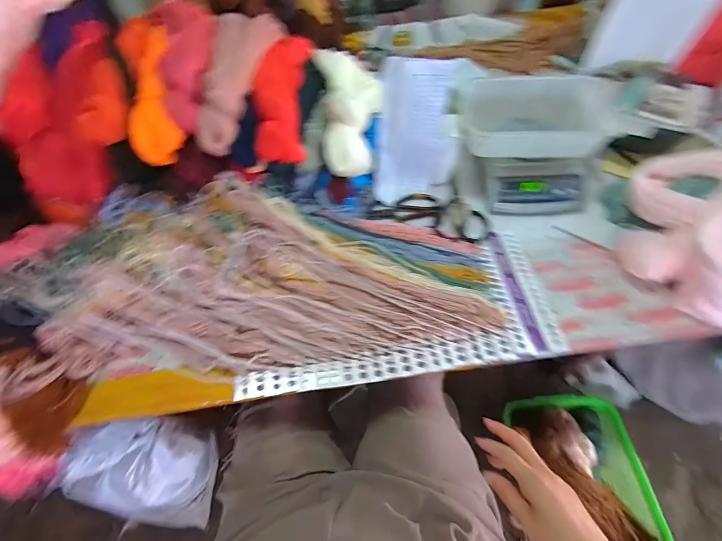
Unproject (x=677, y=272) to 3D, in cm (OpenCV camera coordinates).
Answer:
(49.7, 0.3, 49.2)

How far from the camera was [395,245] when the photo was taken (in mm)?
576

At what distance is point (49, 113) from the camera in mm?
486

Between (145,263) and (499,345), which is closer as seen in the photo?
(499,345)

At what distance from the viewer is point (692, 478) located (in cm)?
91.1

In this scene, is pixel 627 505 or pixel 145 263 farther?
pixel 627 505

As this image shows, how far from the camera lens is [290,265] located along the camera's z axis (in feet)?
1.80

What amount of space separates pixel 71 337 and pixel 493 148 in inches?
32.78

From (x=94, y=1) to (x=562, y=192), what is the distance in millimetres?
1010

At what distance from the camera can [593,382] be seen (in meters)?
0.92

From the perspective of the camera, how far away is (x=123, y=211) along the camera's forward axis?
1.948 ft

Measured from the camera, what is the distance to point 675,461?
0.89 metres

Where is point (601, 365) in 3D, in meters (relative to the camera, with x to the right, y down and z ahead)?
(0.698, 0.276, 0.910)

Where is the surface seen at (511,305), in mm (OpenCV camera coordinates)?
(252, 59, 524)

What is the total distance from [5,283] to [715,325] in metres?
1.11

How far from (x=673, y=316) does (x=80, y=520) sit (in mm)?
1524

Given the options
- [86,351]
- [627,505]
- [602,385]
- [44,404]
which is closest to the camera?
[44,404]

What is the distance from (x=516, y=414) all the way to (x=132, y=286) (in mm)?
954

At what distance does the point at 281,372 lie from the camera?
495mm

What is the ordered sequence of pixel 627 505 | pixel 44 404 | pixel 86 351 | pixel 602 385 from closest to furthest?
pixel 44 404
pixel 86 351
pixel 627 505
pixel 602 385

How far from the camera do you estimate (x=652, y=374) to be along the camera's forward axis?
842 millimetres

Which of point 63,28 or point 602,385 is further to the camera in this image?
point 602,385

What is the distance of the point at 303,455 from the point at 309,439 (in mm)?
29
